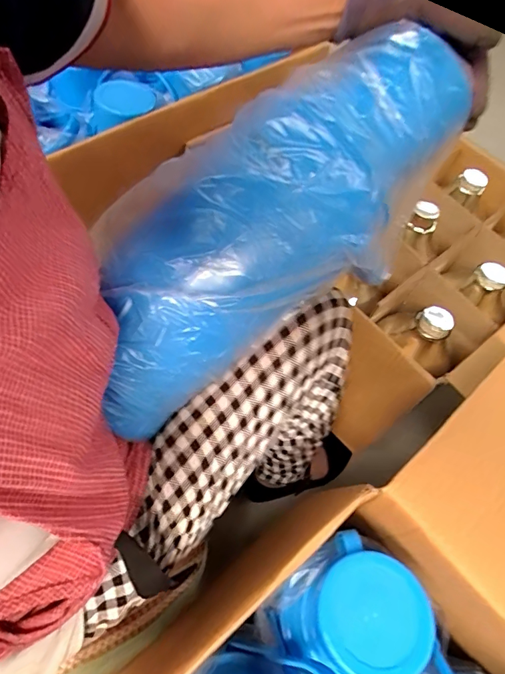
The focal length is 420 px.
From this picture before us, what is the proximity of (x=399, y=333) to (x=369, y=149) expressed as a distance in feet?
1.119

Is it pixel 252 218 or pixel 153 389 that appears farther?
pixel 153 389

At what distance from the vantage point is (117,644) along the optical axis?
0.472 m

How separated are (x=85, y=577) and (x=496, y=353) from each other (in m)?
0.508

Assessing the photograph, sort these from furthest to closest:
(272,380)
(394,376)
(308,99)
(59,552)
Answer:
(394,376)
(272,380)
(308,99)
(59,552)

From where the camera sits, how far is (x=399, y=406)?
0.585m

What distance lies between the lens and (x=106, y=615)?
0.359 metres

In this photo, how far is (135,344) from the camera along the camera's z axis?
1.105 feet

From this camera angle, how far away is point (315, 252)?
33.7 centimetres

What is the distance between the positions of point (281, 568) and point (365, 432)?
0.303m

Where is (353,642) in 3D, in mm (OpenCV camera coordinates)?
(89, 270, 375)

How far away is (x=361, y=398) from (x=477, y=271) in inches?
10.40

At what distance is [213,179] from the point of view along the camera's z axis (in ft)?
1.039

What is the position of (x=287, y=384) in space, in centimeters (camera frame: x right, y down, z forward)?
(3.5, 4.7, 41.8)

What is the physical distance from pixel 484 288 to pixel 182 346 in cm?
49.1

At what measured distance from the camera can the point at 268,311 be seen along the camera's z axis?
0.356 meters

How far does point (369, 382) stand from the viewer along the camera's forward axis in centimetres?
58.0

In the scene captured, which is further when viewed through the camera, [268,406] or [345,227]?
[268,406]

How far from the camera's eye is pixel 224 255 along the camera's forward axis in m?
0.324

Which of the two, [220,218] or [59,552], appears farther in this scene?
[220,218]

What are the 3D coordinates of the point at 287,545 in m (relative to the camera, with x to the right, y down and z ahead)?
(0.033, 0.195, 0.397)

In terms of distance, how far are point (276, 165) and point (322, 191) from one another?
0.129ft

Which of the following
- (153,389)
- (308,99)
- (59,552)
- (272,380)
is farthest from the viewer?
(272,380)
